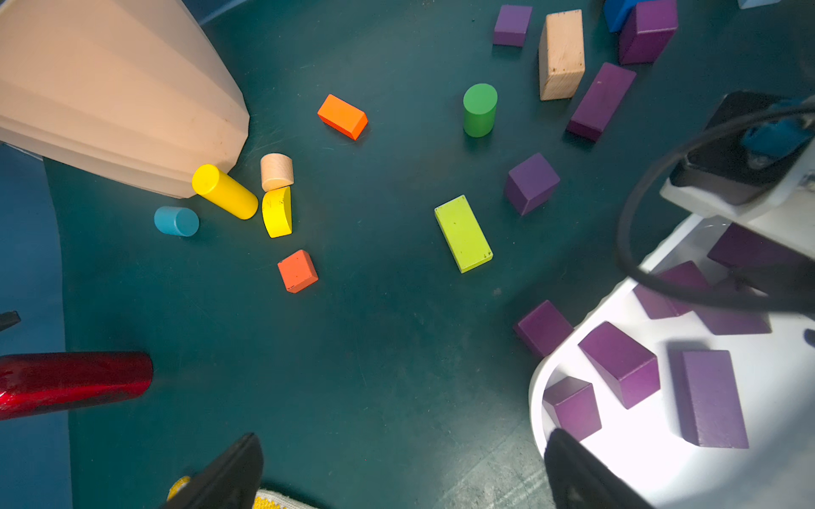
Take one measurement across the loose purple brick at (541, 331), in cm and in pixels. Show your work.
Real size ~ 3.4 cm
Edge pixels: (526, 344), (562, 314)
Size in pixels = sqrt((562 - 526)**2 + (344 - 314)**2) = 47 px
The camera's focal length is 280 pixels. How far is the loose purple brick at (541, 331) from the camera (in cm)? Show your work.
Depth = focal length * real size / size in pixels = 280 * 3.4 / 47 = 20.3 cm
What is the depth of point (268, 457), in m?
0.267
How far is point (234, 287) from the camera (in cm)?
30.5
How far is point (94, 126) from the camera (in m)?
0.217
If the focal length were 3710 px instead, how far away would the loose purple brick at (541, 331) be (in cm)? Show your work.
Depth = focal length * real size / size in pixels = 3710 * 3.4 / 47 = 268.4 cm
